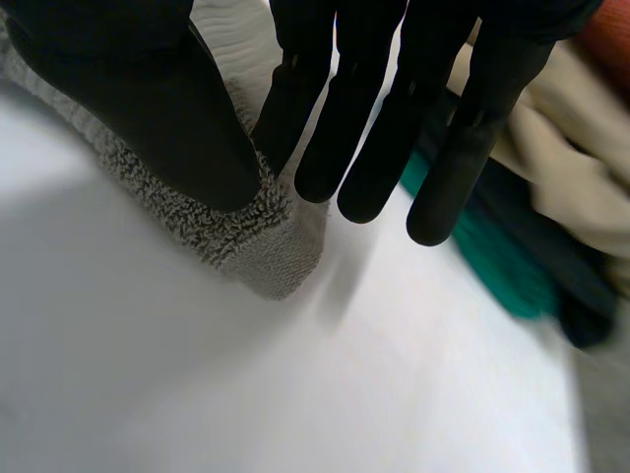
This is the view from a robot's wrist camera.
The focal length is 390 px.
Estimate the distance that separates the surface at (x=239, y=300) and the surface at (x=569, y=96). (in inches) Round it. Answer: 7 in
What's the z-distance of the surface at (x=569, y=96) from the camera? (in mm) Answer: 185 mm
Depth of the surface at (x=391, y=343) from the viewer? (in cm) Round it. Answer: 18 cm
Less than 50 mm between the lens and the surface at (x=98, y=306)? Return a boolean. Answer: false
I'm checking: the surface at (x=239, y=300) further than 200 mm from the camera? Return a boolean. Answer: false
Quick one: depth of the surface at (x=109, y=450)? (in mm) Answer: 97 mm
